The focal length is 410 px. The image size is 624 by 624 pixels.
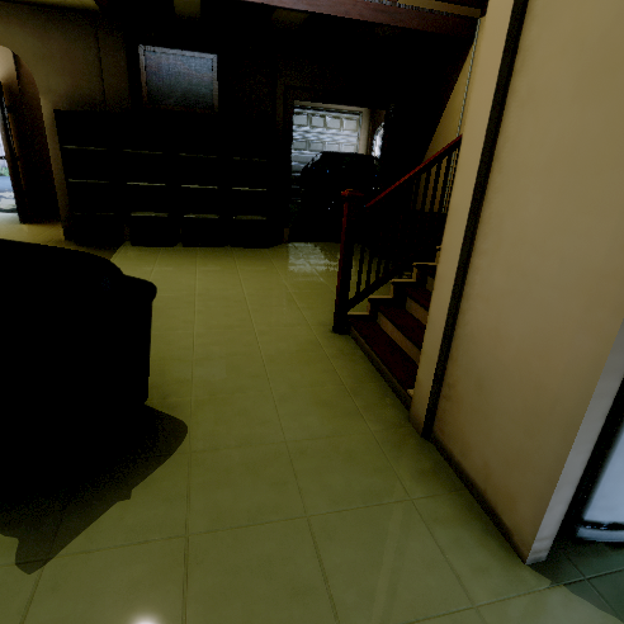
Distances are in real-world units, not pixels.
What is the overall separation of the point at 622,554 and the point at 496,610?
69 cm

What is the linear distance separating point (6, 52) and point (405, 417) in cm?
838

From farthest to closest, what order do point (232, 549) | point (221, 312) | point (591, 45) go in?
1. point (221, 312)
2. point (232, 549)
3. point (591, 45)

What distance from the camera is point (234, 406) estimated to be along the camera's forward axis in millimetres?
2453

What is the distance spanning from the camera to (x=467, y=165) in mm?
1834

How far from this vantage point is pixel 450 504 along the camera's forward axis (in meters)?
1.85

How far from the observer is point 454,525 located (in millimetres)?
1734

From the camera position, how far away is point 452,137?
213 inches

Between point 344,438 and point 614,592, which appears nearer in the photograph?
point 614,592

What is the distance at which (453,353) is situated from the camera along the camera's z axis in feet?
6.66

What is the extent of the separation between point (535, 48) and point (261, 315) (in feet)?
9.33

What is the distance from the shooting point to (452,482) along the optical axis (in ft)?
6.47

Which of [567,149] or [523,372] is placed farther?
[523,372]

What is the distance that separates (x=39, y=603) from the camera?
1.35 metres

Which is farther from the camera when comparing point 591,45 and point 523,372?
point 523,372

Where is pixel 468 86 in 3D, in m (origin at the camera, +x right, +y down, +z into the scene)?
(1.93, -2.75, 5.06)

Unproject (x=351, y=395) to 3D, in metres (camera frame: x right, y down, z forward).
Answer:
(0.26, 0.55, 2.65)

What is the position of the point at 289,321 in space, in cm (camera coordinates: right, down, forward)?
(-20, 10, 374)

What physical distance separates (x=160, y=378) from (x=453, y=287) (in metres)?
1.93

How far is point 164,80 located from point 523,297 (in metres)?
5.71

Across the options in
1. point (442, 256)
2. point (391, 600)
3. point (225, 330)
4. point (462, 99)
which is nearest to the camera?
point (391, 600)

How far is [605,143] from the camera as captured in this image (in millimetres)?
1241

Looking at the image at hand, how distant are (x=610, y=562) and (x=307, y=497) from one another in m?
1.28
